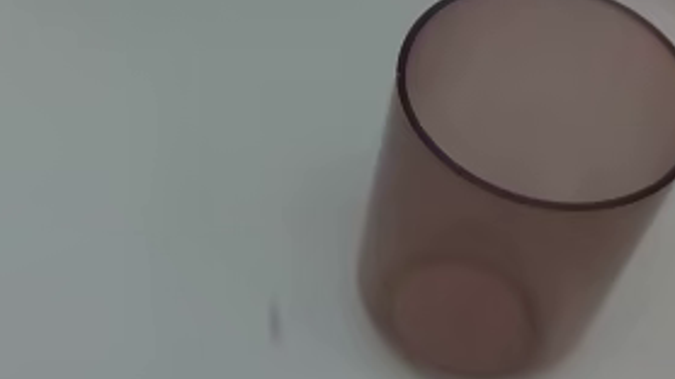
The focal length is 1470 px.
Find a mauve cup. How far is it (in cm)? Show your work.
Position in the image: (542, 129)
Edge pixels: (394, 346), (608, 1)
Size in pixels = sqrt((608 - 394)^2 + (346 - 1)^2) = 406 px
Actual size ≈ 10.5 cm
Distance = focal length * actual size / size in pixels = 1470 * 10.5 / 406 = 38.0 cm
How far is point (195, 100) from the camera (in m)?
0.463
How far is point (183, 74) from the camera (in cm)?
46.9
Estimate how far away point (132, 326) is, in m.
0.415
